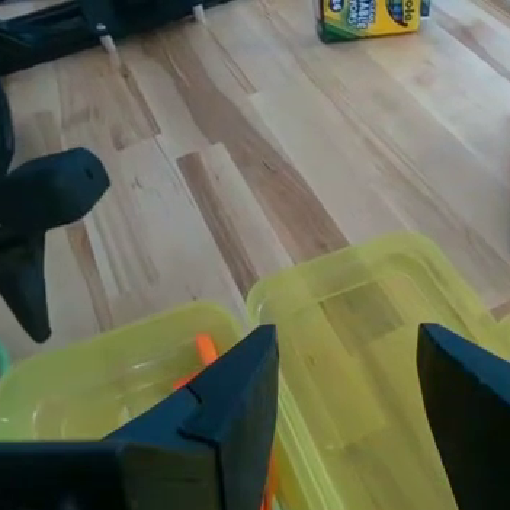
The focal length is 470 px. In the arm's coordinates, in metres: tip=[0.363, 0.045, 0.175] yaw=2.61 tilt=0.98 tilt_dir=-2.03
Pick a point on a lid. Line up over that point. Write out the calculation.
Lid: pixel (347, 304)
Where the gripper would land: (364, 488)
Gap right in the picture ≈ -0.004 m
Gap up in the picture ≈ 0.116 m
Picture right, in the arm's axes = (cos(yaw), sin(yaw)) = (cos(2.61), sin(2.61)) = (-0.862, 0.507)
Picture up, in the arm's axes = (-sin(yaw), cos(yaw)) = (-0.507, -0.862)
Move = gap right × picture right + gap up × picture up = -0.004 × (-0.862, 0.507) + 0.116 × (-0.507, -0.862) = (-0.055, -0.102) m
Goal = tip + move = (0.363, 0.045) + (-0.055, -0.102) = (0.308, -0.057) m
Distance to move = √((-0.055)² + (-0.102)²) = 0.116 m
Lined up already (within 0.02 m)? 0.116 ≥ 0.02, so no
